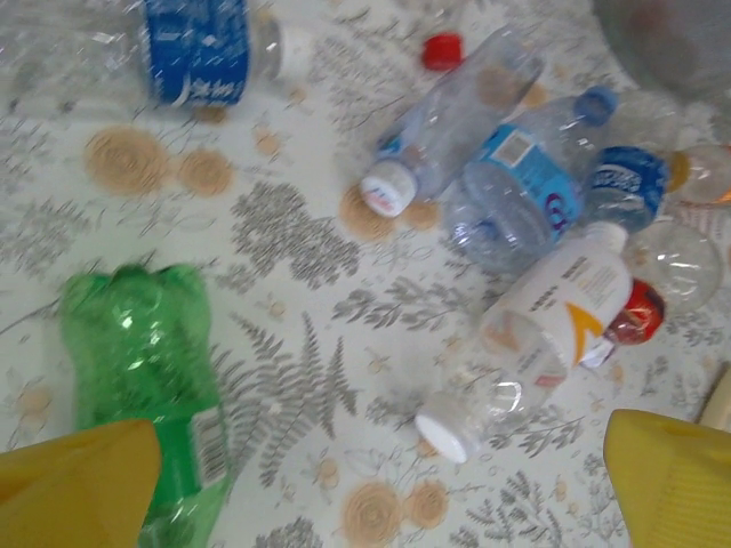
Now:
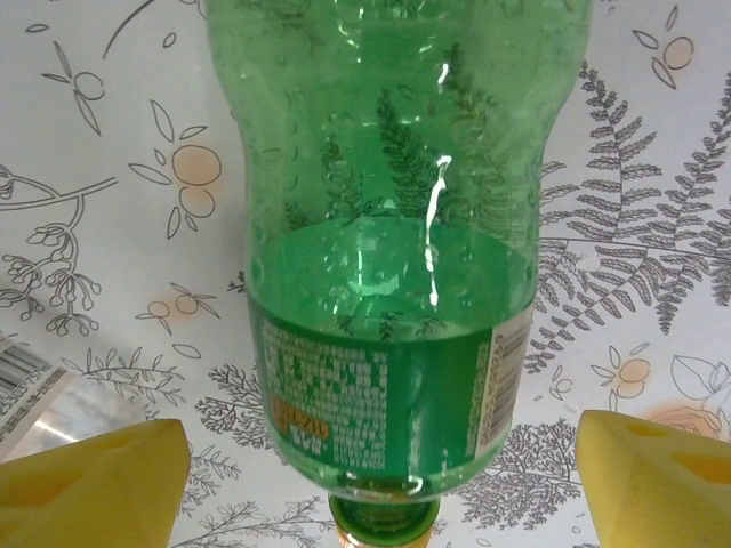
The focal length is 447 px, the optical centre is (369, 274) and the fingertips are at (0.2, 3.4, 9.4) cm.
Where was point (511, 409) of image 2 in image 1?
[221, 468]
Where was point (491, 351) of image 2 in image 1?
[195, 424]
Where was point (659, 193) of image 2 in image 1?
[296, 366]
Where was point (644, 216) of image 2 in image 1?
[293, 378]
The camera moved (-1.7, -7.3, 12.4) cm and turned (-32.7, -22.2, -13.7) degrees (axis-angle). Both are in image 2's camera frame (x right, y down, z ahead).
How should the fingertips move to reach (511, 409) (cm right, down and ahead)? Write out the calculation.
In image 1: (221, 468)
Lens distortion: small
With the camera's turn undone = (221, 468) rotated by (32.7, 22.2, 13.7) degrees = (398, 182)
Shift in y = 182 − 409 = -227 px
Pixels from centre = 182 − 274 = -92 px
Depth = (focal length × move down − pixels from centre × move ahead) / shift = (447 × (-7.3) − (-92) × 12.4) / (-227) = (-3263.1 − (-1140.8)) / (-227) = -2122.3 / (-227) = 9.3 cm
Right of the camera = (x − centre x) × depth / focal length = (511 − 369) × 9.3 / 447 = 3.0 cm
Down from the camera = (y − centre y) × depth / focal length = (409 − 274) × 9.3 / 447 = 2.8 cm
Offset = (right, down, depth) − fingertips = (3.0, 2.8, 9.3) − (0.2, 3.4, 9.4) = (2.8, -0.6, -0.1) cm
If I closed now, would that point be between the fingertips? maybe
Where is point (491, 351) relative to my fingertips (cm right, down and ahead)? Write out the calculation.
In image 1: (195, 424)
Lens distortion: small
With the camera's turn undone = (195, 424) rotated by (32.7, 22.2, 13.7) degrees = (382, 137)
Shift in y = 137 − 351 = -214 px
Pixels from centre = 137 − 274 = -137 px
Depth = (focal length × move down − pixels from centre × move ahead) / shift = (447 × (-7.3) − (-137) × 12.4) / (-214) = (-3263.1 − (-1698.8)) / (-214) = -1564.3 / (-214) = 7.3 cm
Right of the camera = (x − centre x) × depth / focal length = (491 − 369) × 7.3 / 447 = 2.0 cm
Down from the camera = (y − centre y) × depth / focal length = (351 − 274) × 7.3 / 447 = 1.3 cm
Offset = (right, down, depth) − fingertips = (2.0, 1.3, 7.3) − (0.2, 3.4, 9.4) = (1.8, -2.1, -2.1) cm
If I closed now, would that point be between the fingertips? no
